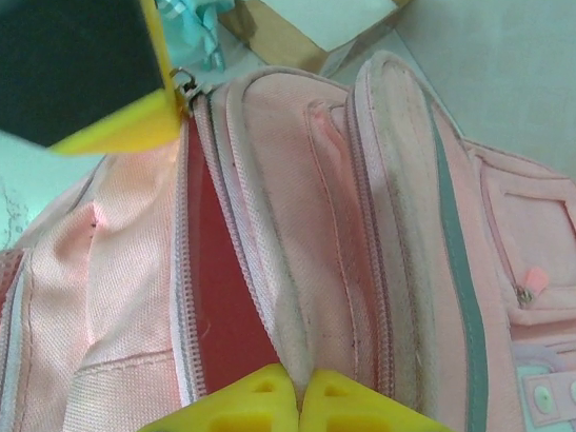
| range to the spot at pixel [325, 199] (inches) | 5.1 |
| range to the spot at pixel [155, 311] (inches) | 4.8 |
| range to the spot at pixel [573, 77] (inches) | 15.0 |
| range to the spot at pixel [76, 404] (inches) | 4.6 |
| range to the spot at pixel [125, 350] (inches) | 4.7 |
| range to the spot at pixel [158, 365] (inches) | 4.6 |
